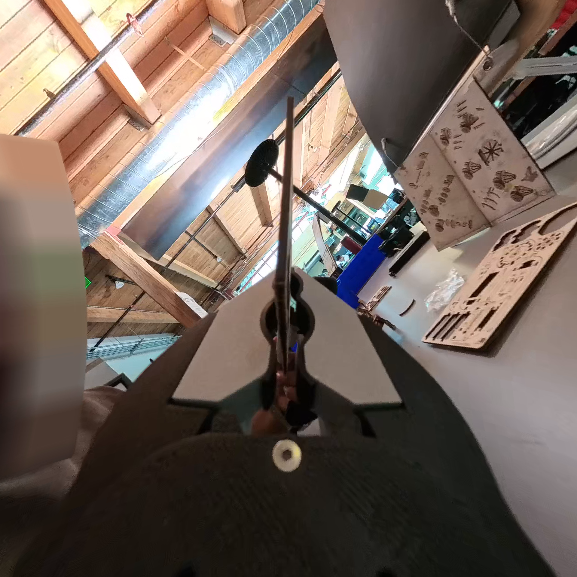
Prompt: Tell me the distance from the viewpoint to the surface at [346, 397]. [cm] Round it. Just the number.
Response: 6

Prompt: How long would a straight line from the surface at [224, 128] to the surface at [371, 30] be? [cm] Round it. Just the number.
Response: 279

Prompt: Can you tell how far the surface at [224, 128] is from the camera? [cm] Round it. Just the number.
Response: 270

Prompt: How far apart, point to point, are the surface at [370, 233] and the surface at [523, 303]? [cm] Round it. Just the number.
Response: 487

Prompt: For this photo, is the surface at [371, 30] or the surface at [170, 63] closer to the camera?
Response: surface at [371, 30]

